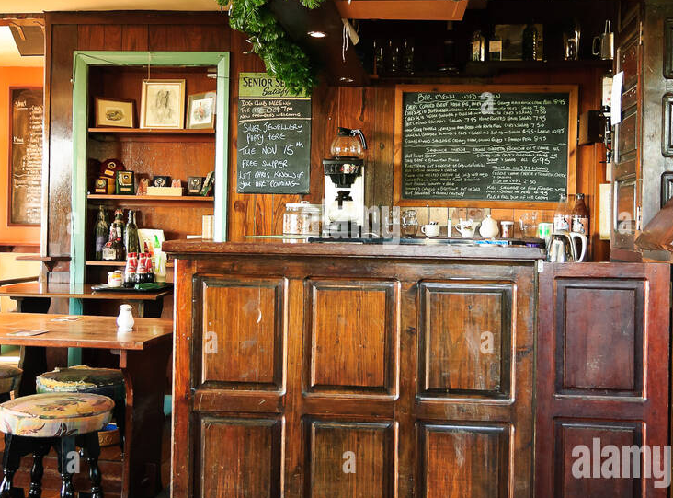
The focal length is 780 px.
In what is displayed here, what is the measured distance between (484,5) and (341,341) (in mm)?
1865

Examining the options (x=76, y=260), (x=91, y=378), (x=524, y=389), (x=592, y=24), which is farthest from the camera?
(x=76, y=260)

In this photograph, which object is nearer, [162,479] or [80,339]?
[80,339]

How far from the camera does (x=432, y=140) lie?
17.1 feet

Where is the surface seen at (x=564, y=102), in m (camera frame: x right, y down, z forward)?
(1.48, -0.95, 5.07)

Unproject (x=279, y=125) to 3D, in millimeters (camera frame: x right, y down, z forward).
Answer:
(-402, -863, 5502)

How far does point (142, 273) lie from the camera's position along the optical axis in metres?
5.59

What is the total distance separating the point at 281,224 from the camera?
548 cm

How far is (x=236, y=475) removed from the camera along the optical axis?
9.39ft

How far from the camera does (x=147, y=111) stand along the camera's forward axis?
19.7 feet

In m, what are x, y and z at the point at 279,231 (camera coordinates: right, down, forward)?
(-0.40, -0.12, 5.50)

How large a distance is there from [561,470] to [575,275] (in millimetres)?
700

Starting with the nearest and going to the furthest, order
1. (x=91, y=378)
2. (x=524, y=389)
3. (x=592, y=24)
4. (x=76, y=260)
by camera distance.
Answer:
(x=524, y=389) → (x=91, y=378) → (x=592, y=24) → (x=76, y=260)

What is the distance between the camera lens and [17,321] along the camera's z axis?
355 centimetres

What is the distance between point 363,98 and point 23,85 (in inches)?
187

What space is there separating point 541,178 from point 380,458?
112 inches

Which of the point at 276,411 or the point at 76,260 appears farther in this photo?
the point at 76,260

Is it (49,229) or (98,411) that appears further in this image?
(49,229)

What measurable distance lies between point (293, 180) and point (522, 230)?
1.60 meters

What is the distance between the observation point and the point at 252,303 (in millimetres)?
2869

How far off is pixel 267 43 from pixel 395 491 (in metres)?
2.27

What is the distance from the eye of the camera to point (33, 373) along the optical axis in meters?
4.65

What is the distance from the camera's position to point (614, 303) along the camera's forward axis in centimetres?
278
